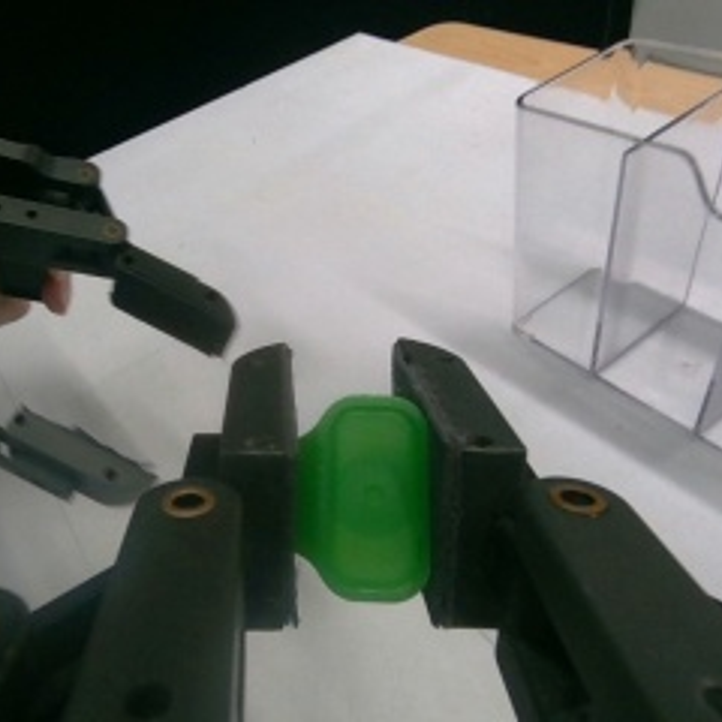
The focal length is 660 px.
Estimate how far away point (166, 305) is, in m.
0.199
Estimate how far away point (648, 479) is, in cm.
21.8
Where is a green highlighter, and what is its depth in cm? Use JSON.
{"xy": [362, 491], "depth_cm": 8.3}
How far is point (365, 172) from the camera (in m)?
0.404
